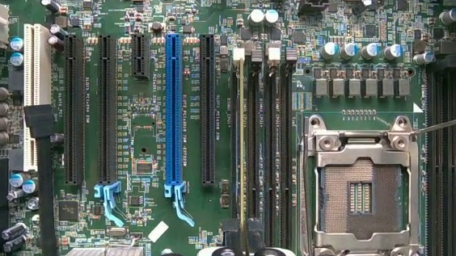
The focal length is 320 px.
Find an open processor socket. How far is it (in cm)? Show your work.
Pixel: (363, 197)
Edges: (316, 197), (418, 195)
Span in pixels = √((418 − 316)² + (197 − 195)²) = 102 px
True span ≈ 6.6 cm
Distance = focal length × true span / span in pixels = 320 × 6.6 / 102 = 20.7 cm
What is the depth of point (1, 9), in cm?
19.0
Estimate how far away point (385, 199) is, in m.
0.200
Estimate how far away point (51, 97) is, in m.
0.197
